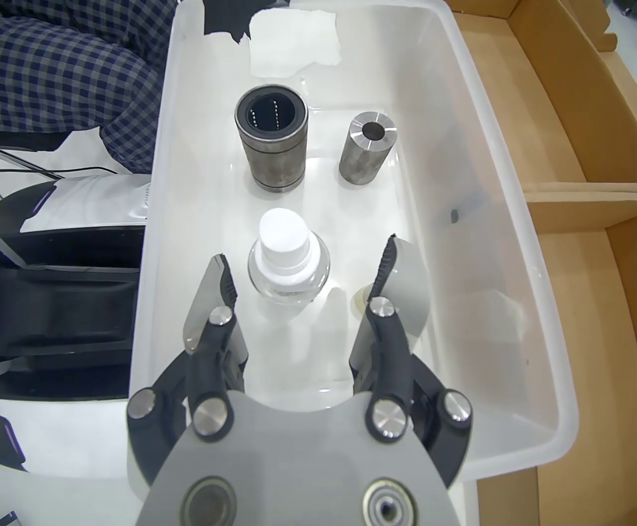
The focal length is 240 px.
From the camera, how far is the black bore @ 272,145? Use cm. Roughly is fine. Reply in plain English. Seen from the camera, the black bore @ 272,145 lies at a depth of 16 cm.
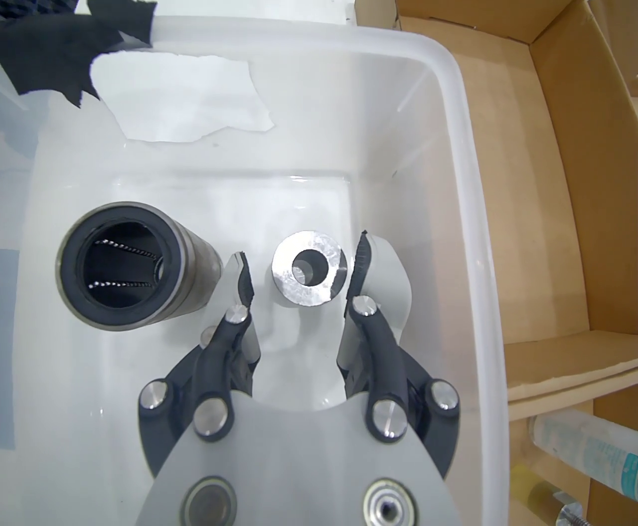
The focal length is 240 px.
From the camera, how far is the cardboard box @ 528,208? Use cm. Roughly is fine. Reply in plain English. Seen from the camera, the cardboard box @ 528,208 lies at a depth of 20 cm.
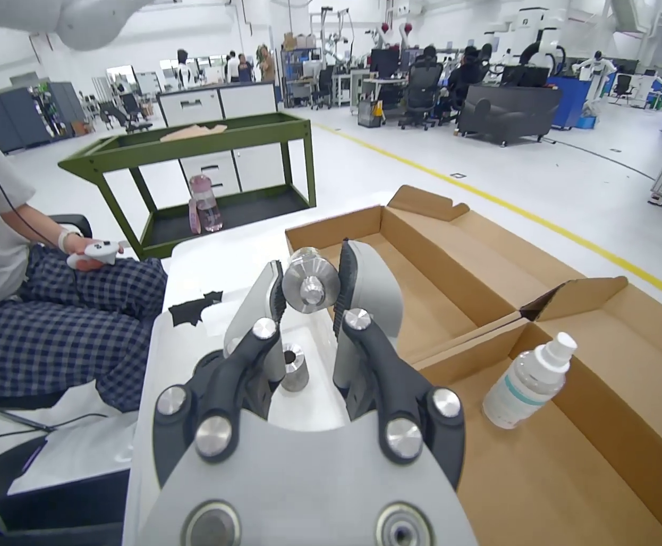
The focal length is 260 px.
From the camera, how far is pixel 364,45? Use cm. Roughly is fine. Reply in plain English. Seen from the camera, pixel 364,45 lies at a depth of 530 cm.
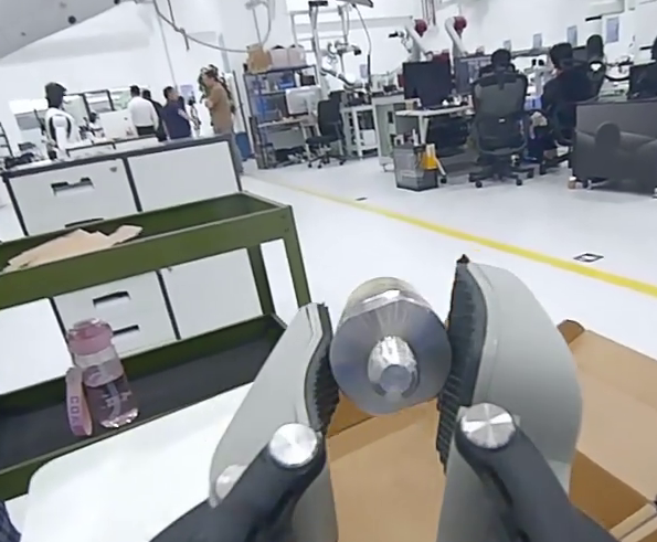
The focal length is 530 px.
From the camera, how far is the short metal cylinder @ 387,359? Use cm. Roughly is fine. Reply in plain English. Seen from the camera, the short metal cylinder @ 387,359 lies at a depth of 11 cm.
